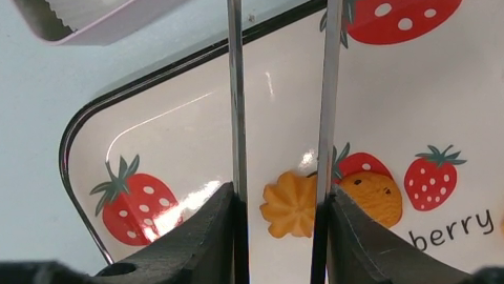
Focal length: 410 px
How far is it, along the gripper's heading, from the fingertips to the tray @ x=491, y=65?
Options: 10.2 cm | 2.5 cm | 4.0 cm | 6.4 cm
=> 10.2 cm
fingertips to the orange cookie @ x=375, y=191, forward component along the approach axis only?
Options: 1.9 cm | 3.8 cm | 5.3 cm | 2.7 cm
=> 5.3 cm
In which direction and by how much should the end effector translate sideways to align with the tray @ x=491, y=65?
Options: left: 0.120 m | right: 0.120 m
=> right: 0.120 m
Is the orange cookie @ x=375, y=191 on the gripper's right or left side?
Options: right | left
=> right
